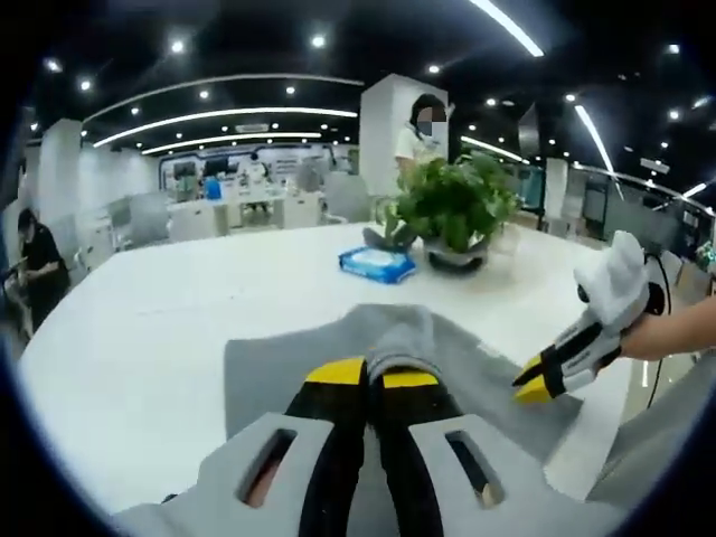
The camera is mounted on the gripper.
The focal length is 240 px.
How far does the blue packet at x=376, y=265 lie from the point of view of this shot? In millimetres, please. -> 542
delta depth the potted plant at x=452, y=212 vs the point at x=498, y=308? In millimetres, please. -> 71
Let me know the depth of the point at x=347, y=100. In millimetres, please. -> 4170
